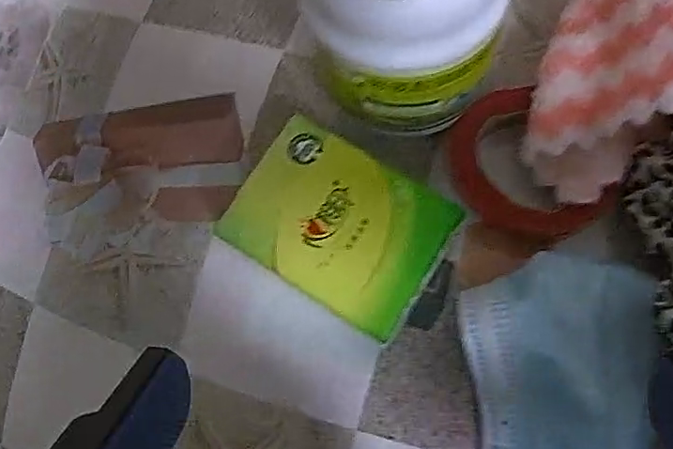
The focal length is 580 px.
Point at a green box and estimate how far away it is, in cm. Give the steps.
Position in the image: (339, 238)
Edge pixels: (254, 166), (425, 280)
Apparent size = √((425 - 254)² + (280 - 166)²) = 206 px
Real size ≈ 6.4 cm
Depth = focal length · real size / apparent size = 580 · 6.4 / 206 = 18.0 cm
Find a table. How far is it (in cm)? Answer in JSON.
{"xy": [117, 72], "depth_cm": 21.3}
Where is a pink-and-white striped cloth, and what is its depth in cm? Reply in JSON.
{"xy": [671, 54], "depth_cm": 15.9}
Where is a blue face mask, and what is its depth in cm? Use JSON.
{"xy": [559, 393], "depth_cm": 15.9}
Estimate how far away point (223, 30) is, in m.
0.217
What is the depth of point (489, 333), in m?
0.163
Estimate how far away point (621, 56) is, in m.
0.174
